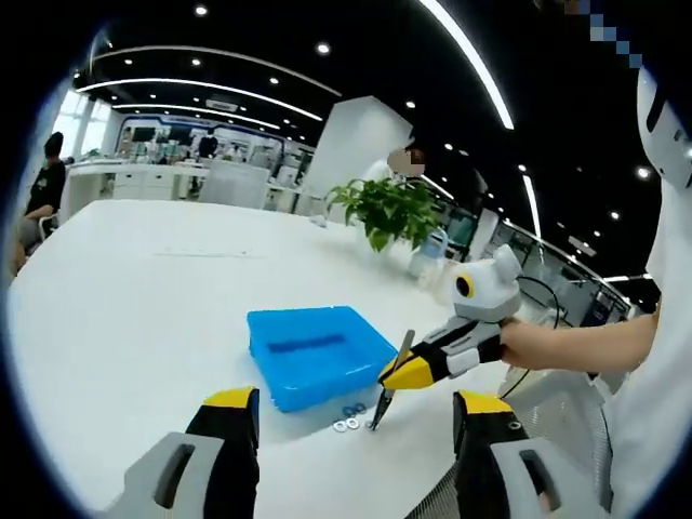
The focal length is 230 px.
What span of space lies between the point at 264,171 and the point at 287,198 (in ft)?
7.18

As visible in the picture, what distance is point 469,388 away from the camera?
1.134 feet

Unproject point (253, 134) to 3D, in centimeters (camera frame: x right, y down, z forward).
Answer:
(-221.1, -310.8, 372.7)

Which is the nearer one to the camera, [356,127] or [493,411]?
[493,411]

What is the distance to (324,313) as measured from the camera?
1.078ft

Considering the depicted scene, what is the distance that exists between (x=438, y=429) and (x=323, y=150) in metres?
3.78

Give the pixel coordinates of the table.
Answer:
(131, 304)

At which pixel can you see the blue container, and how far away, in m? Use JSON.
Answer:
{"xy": [315, 350], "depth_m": 0.315}

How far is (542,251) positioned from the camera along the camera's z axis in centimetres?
405.6

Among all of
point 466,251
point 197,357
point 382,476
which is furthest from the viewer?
point 466,251

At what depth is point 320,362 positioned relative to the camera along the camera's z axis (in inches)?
11.71

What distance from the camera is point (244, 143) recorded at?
12.257 feet

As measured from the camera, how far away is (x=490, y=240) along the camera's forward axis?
4.85 meters

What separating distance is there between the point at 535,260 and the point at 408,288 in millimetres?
5354

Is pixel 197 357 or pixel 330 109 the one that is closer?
pixel 197 357

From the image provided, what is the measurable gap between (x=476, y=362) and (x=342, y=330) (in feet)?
0.73

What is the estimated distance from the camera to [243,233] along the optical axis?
65.4 cm

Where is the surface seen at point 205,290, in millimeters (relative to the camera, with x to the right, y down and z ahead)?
(-268, 16, 338)

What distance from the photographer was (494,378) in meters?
0.40
